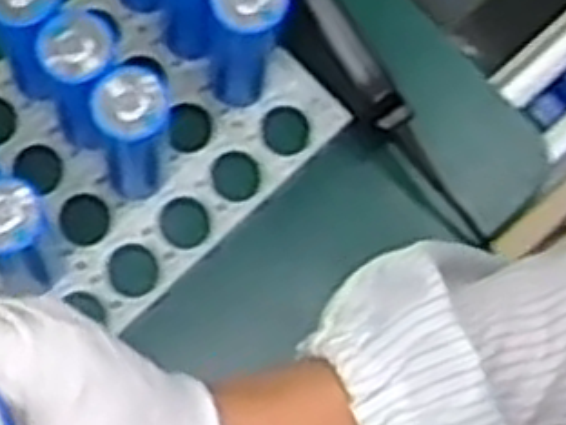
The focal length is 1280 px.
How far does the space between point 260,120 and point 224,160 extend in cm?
3.3

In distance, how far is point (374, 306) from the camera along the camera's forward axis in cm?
46.2

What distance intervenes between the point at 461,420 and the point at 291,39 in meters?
0.392

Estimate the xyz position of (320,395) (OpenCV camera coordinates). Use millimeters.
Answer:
(13, 63, 447)

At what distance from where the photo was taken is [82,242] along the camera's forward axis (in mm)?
771

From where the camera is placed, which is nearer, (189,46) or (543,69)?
(189,46)

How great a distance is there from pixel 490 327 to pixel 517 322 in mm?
12

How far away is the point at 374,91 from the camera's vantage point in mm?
786

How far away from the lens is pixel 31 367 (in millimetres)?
379

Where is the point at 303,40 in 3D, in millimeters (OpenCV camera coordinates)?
(13, -106, 790)

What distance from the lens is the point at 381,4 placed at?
0.841m

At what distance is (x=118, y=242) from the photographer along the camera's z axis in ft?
2.523

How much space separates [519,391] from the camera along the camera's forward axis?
471mm

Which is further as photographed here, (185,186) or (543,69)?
(543,69)

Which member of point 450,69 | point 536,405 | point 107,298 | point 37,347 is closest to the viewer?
point 37,347

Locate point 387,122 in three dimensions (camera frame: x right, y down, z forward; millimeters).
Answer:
(64, -55, 789)

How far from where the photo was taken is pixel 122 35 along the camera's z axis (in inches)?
31.59

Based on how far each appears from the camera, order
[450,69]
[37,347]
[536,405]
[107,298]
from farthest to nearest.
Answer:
[450,69]
[107,298]
[536,405]
[37,347]

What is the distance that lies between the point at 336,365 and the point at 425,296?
3.9 cm

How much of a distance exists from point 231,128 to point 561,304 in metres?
0.348

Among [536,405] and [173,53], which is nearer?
[536,405]

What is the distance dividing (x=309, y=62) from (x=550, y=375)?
14.24 inches

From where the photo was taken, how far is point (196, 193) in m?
0.778
